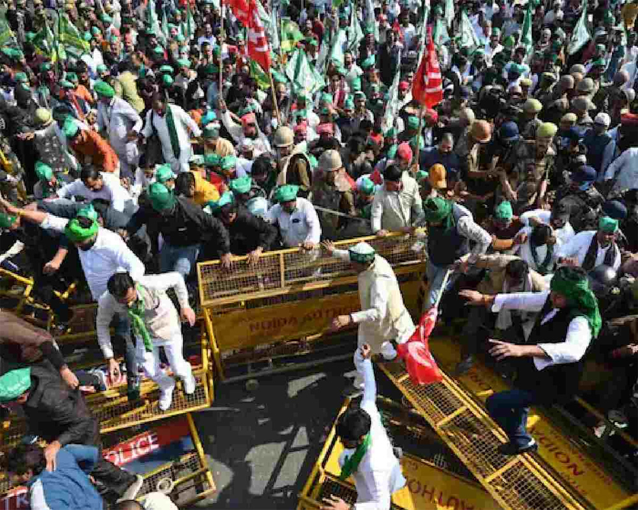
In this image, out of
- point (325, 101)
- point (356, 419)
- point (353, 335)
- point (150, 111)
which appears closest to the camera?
point (356, 419)

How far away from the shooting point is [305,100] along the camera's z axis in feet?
30.1

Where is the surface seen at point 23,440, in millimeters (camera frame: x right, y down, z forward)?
(-2835, 1787, 4785)

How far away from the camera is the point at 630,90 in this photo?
9.71m

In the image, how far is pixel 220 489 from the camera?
506cm

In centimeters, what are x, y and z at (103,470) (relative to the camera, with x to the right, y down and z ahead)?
(-194, 194, 447)

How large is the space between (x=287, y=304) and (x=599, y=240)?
3.57 metres

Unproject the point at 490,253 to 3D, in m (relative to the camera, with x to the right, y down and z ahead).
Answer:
(2.02, -0.02, 5.88)

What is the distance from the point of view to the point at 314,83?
31.7 ft

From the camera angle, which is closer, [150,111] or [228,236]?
[228,236]

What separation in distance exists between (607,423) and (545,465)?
0.68 metres

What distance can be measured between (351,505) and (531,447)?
1720 millimetres

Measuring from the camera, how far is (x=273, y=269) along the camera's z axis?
571cm

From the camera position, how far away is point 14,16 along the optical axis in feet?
45.0

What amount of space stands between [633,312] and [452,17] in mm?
10350

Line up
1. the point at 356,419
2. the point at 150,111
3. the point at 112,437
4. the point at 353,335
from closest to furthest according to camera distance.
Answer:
the point at 356,419 → the point at 112,437 → the point at 353,335 → the point at 150,111

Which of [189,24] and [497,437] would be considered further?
[189,24]

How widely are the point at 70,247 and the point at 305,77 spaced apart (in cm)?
559

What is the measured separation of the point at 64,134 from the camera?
25.3 feet

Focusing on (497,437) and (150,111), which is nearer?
(497,437)

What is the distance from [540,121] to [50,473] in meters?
7.96

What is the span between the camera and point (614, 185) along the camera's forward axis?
762 centimetres

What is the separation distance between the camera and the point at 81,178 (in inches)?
235
